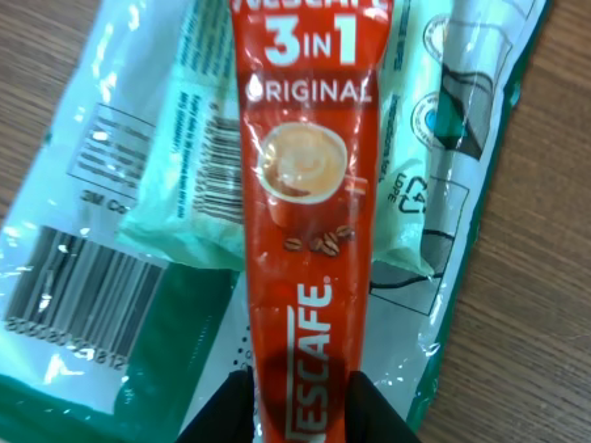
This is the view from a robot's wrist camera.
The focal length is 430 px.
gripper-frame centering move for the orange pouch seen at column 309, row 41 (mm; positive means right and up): [2, 71]
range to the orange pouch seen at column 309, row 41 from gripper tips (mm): 73
